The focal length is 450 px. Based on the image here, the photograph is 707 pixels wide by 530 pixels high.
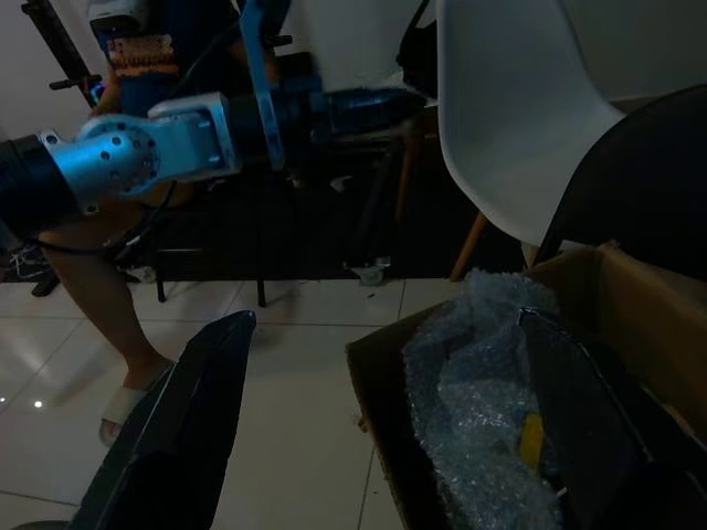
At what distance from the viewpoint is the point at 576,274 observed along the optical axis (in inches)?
17.29

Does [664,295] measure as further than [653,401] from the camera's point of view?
Yes

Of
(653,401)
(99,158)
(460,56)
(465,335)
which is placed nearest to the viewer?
(653,401)

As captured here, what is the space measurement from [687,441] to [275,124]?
0.995 feet

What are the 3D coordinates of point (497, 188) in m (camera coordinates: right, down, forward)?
(0.292, -0.139, 0.911)

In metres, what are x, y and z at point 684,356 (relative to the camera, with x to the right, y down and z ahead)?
(0.276, 0.083, 0.374)

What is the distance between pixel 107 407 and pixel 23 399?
0.425m

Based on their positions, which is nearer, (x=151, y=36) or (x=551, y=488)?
(x=551, y=488)

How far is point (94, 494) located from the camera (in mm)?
63

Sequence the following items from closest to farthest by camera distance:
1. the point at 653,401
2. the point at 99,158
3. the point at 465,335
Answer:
the point at 653,401
the point at 99,158
the point at 465,335

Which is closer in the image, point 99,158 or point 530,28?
point 99,158

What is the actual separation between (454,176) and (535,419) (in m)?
0.630

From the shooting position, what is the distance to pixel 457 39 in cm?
85.5

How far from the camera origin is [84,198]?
0.296 m

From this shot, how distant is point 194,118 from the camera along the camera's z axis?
1.027 ft

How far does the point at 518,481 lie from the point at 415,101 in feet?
0.945

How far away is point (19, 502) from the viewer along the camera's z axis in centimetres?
101.0

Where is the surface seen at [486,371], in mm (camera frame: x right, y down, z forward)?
(111, 96, 374)

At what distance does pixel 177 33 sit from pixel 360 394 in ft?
3.373

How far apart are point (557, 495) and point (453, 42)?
793 mm

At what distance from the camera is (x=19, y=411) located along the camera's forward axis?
4.220ft

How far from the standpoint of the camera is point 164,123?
308 millimetres

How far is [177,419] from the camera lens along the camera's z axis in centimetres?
6.9
